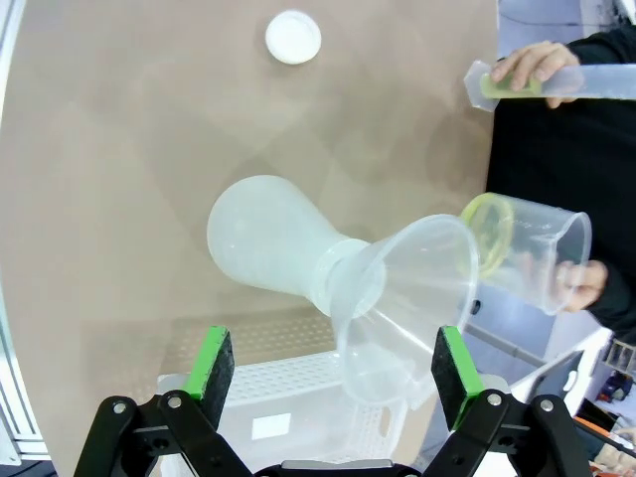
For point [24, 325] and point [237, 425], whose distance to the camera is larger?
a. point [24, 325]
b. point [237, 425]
b
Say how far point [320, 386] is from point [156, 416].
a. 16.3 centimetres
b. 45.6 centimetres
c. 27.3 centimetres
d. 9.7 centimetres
c
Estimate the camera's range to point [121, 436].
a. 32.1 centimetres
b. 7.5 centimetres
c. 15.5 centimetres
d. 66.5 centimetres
b
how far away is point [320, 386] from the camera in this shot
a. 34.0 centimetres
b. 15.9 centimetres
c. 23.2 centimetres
a
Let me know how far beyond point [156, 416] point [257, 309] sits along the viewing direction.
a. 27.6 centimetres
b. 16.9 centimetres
a
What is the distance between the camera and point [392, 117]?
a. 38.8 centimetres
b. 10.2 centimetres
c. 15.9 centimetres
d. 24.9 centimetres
a
